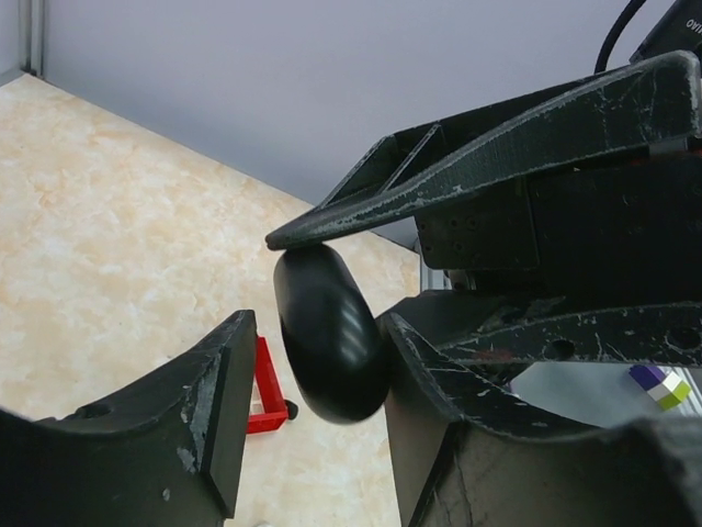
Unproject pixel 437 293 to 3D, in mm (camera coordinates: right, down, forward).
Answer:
(35, 13, 200)

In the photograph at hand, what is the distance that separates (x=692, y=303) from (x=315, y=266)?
110 millimetres

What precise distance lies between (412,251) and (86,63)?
0.64 meters

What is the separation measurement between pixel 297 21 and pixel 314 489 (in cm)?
61.6

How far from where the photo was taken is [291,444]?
0.49 meters

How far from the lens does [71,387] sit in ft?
1.40

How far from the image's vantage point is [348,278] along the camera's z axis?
0.14m

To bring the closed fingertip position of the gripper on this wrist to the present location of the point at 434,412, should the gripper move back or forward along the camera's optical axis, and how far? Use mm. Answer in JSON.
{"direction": "back", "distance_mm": 72}

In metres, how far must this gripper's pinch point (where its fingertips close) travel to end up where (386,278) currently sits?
0.61

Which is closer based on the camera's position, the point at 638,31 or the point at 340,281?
the point at 340,281

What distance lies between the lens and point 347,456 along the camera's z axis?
1.678ft

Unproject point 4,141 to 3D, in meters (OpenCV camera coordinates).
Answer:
(-0.461, -0.163, 0.590)

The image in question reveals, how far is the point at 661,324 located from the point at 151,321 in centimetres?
48.4

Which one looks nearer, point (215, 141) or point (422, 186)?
point (422, 186)

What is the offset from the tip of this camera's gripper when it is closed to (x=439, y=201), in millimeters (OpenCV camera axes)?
(38, -38, -5)

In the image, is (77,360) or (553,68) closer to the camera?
(77,360)

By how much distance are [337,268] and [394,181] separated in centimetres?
3.9

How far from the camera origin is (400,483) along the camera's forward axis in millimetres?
105

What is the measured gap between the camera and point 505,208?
0.18 meters

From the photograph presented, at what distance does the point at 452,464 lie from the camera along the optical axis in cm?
6.8

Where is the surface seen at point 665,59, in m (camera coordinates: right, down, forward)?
(0.080, -0.052, 0.126)

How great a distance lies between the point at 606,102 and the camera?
0.13 metres

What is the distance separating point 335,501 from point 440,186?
0.42 metres

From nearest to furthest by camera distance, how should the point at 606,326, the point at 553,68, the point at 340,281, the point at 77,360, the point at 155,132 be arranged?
1. the point at 340,281
2. the point at 606,326
3. the point at 77,360
4. the point at 553,68
5. the point at 155,132

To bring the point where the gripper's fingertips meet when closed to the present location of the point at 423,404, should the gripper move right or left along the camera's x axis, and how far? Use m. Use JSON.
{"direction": "right", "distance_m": 0.025}

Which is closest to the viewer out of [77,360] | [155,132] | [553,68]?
[77,360]

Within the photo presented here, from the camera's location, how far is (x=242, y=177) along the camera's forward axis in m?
0.77
